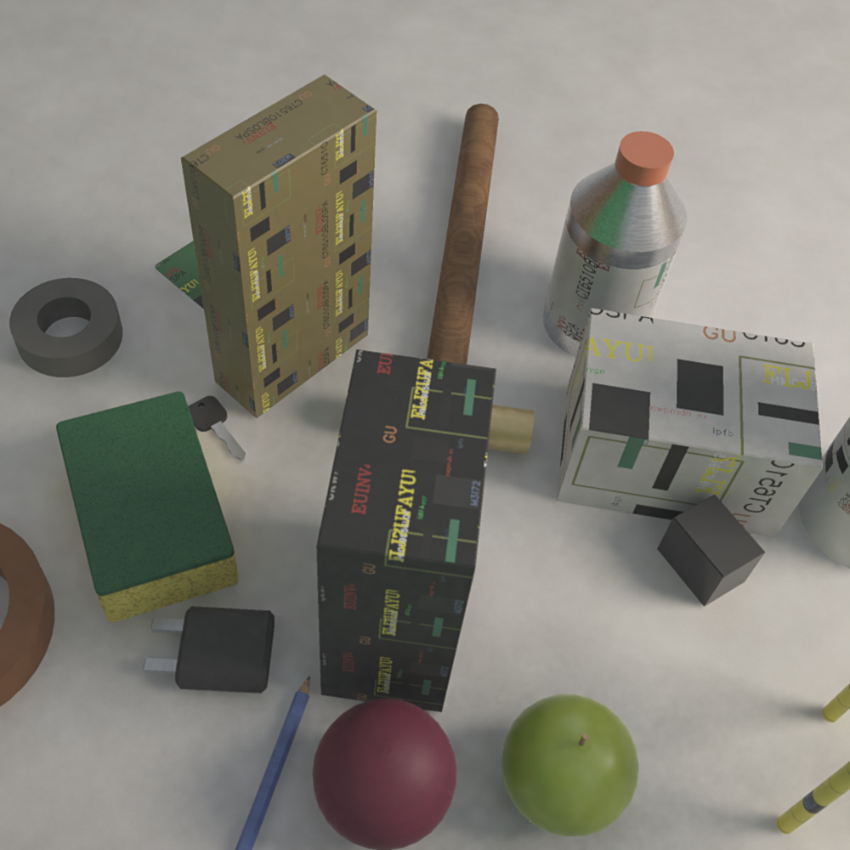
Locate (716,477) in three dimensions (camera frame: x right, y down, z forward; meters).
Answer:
(0.158, 0.028, 0.580)

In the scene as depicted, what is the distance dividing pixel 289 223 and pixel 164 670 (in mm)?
234

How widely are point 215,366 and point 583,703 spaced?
11.55 inches

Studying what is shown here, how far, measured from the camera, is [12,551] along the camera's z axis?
1.827 feet

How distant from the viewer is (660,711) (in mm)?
557

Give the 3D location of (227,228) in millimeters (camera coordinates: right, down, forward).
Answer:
(-96, -95, 520)

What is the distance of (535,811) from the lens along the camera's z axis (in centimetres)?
48.6

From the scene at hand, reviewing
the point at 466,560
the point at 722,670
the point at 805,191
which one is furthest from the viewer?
the point at 805,191

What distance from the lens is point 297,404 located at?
2.139ft

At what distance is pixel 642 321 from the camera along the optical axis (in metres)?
0.607

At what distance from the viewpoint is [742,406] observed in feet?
1.896

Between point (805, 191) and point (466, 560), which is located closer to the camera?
point (466, 560)

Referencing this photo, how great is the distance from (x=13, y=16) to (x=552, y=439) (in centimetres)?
55.6

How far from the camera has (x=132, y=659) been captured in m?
0.553

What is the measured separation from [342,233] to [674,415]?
0.204m

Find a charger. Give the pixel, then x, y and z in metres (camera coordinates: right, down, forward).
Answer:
(218,649), at (-0.104, 0.113, 0.541)

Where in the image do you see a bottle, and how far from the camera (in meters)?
(616, 240), 0.603 meters

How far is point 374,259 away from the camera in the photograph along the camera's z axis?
72.4 centimetres

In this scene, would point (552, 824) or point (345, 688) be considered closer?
point (552, 824)
